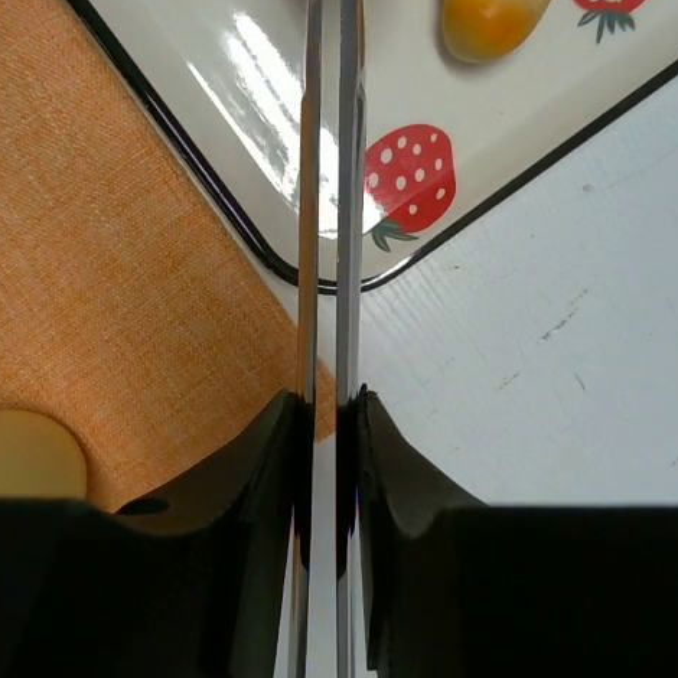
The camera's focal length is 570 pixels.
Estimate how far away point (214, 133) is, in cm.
24.2
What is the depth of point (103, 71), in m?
0.225
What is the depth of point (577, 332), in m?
0.286
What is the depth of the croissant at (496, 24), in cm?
23.4
